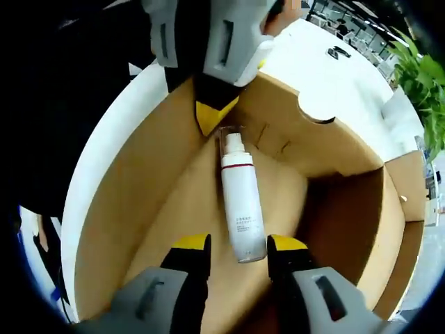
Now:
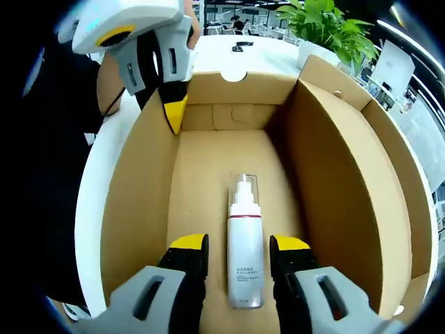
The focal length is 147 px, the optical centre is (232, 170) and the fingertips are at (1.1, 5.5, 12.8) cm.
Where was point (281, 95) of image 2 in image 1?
[351, 168]
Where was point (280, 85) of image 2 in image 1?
[359, 160]
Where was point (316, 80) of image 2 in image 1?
[397, 177]
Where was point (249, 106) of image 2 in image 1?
[308, 152]
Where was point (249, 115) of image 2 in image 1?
[301, 159]
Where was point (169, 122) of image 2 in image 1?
[198, 122]
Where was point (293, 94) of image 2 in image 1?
[365, 176]
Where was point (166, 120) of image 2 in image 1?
[195, 119]
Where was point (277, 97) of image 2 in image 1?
[346, 166]
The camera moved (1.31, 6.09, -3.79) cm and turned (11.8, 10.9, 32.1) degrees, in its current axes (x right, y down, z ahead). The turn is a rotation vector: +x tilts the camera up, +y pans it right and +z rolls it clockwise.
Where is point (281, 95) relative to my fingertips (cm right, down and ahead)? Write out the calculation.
Same point in image 1: (351, 168)
Lens distortion: large, but it has little effect on this depth
Corrected for the turn = (351, 168) rotated by (-11.8, -10.9, -32.1) degrees = (301, 148)
Parallax in y = 148 − 95 = 53 px
Pixels from centre = 148 − 170 = -22 px
Depth = (focal length × move down − pixels from centre × move ahead) / parallax = (147 × 6.09 − (-22) × (-3.79)) / 53 = (895.23 − 83.38) / 53 = 811.85 / 53 = 15.3 cm
Right of the camera ≈ 5.8 cm
Down from the camera ≈ -8.9 cm
From the fingertips = (right, down, depth) − fingertips = (5.8, -8.9, 15.3) − (1.1, 5.5, 12.8) = (4.7, -14.4, 2.5) cm
Between the fingers? no
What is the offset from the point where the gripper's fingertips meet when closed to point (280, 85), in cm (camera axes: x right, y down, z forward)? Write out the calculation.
Same point in image 1: (359, 160)
Lens distortion: large, but it has little effect on this depth
Corrected for the turn = (359, 160) rotated by (-11.8, -10.9, -32.1) degrees = (302, 139)
Parallax in y = 139 − 85 = 54 px
Pixels from centre = 139 − 170 = -31 px
Depth = (focal length × move down − pixels from centre × move ahead) / parallax = (147 × 6.09 − (-31) × (-3.79)) / 54 = (895.23 − 117.49) / 54 = 777.74 / 54 = 14.4 cm
Right of the camera ≈ 5.6 cm
Down from the camera ≈ -9.8 cm
From the fingertips = (right, down, depth) − fingertips = (5.6, -9.8, 14.4) − (1.1, 5.5, 12.8) = (4.5, -15.3, 1.6) cm
Between the fingers? no
